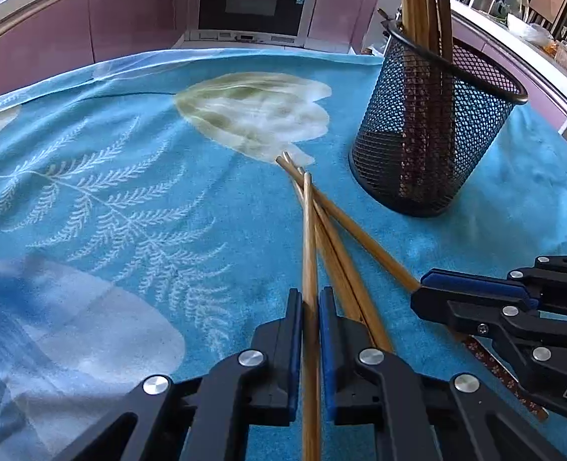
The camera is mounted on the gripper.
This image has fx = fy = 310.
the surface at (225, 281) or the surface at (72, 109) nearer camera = surface at (225, 281)
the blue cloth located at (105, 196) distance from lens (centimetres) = 15.9
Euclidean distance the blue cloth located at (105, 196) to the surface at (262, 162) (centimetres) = 10.0
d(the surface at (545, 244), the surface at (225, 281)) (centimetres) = 24.4
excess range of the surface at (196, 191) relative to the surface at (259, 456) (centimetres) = 7.3
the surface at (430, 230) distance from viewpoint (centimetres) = 17.8
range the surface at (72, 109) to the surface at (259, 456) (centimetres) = 26.7
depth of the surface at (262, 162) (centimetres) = 19.2
